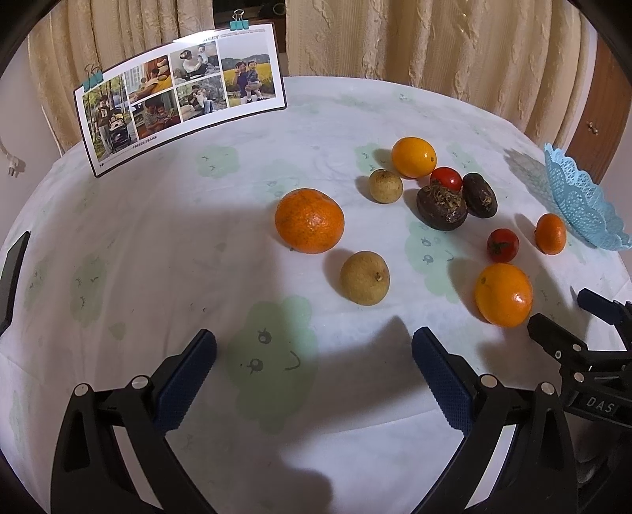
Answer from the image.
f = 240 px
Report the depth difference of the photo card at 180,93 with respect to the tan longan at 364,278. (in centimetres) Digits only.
11.0
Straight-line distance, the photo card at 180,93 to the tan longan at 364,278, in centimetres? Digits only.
32.1
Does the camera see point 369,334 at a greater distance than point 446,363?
yes
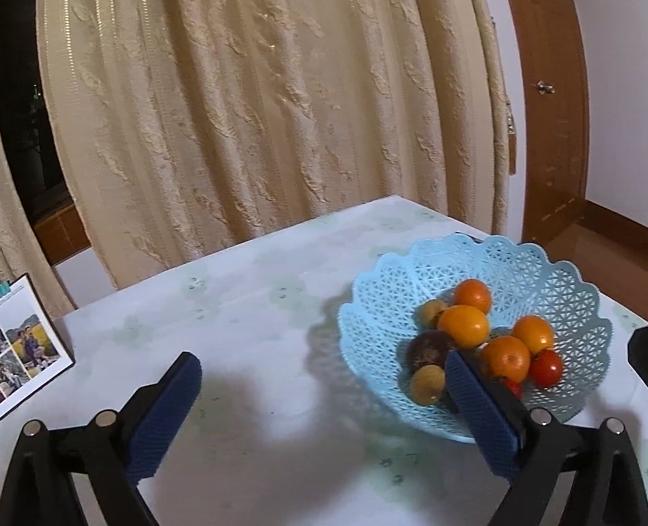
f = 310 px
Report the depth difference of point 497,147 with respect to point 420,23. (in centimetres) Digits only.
21.9
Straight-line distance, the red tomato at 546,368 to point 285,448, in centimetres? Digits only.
19.6
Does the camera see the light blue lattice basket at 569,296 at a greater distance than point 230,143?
no
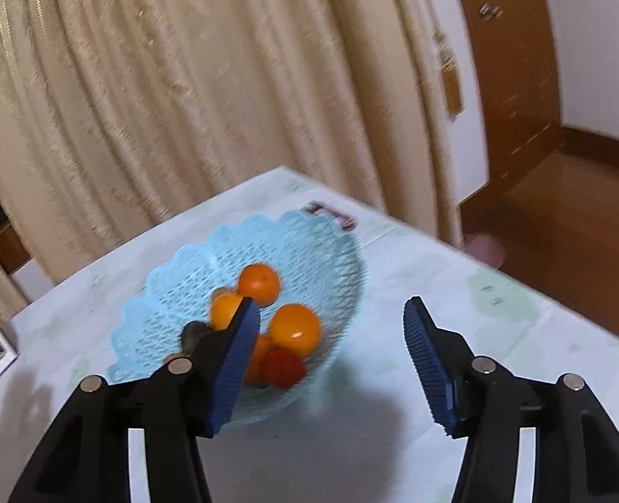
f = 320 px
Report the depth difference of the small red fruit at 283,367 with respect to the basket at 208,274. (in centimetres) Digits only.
-12.4
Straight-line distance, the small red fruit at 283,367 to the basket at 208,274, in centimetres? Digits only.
15.7
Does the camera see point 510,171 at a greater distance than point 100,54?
yes
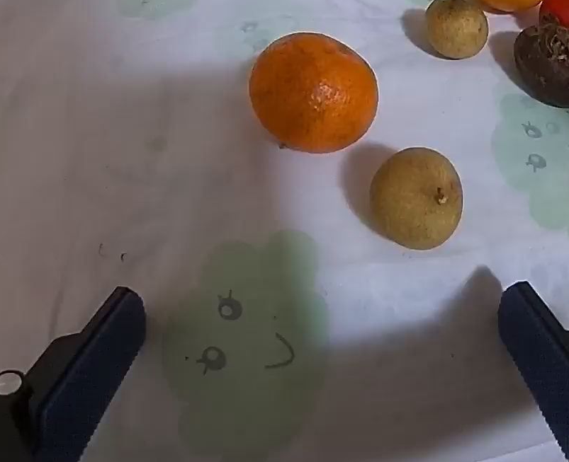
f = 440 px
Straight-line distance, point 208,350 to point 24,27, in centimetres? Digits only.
21.7
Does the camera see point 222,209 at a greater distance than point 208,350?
yes
